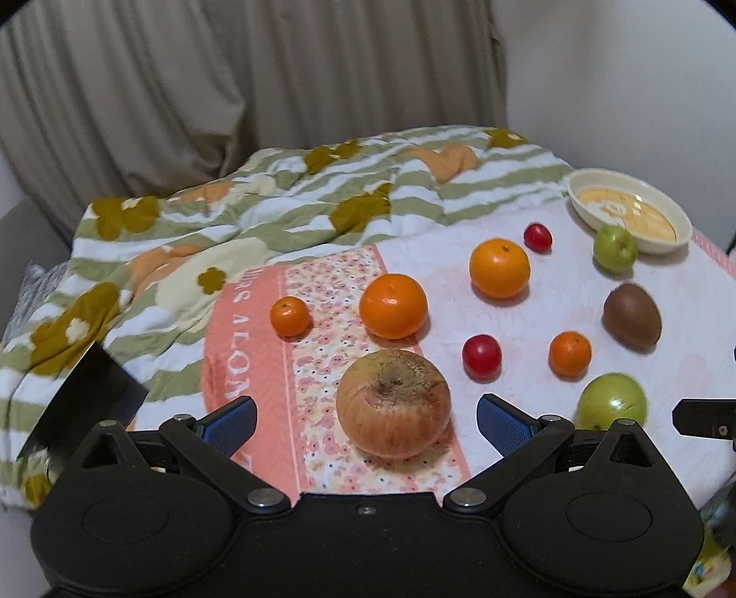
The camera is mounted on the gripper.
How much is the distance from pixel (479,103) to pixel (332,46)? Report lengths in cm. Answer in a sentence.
The segment joining pixel (479,103) and pixel (332,46) has a length of 72.2cm.
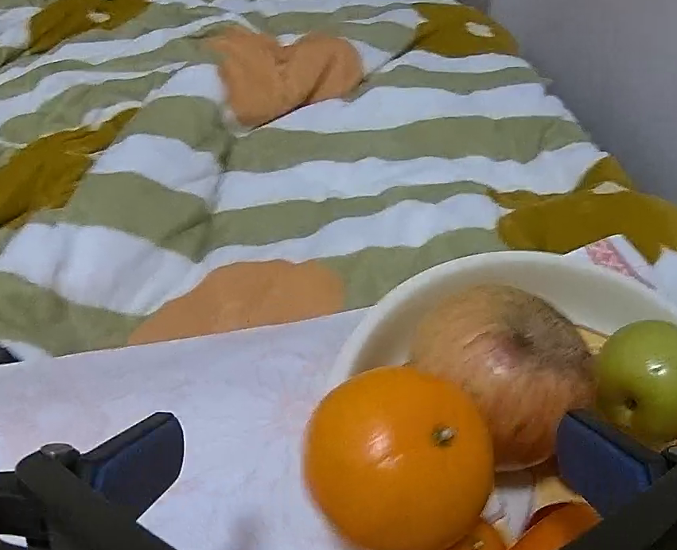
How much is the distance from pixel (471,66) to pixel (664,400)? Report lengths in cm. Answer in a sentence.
The segment joining pixel (471,66) and pixel (664,400) has a length of 73.1cm.
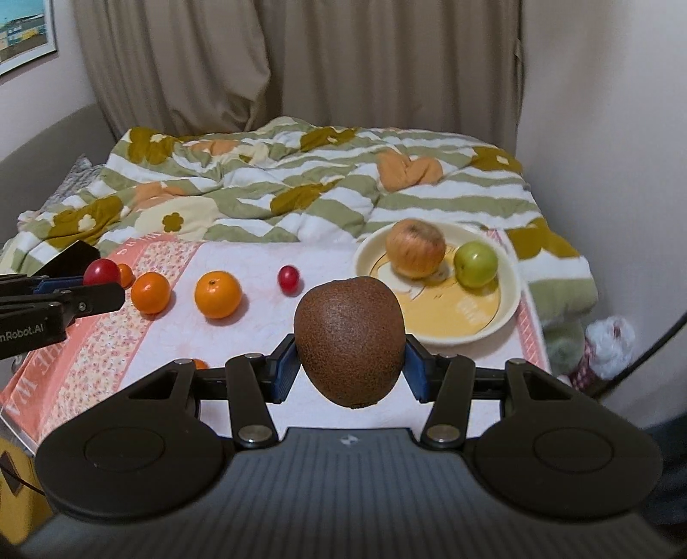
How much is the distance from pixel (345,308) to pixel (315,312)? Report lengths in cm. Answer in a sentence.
The segment joining pixel (345,308) and pixel (315,312) has a length of 1.2cm.
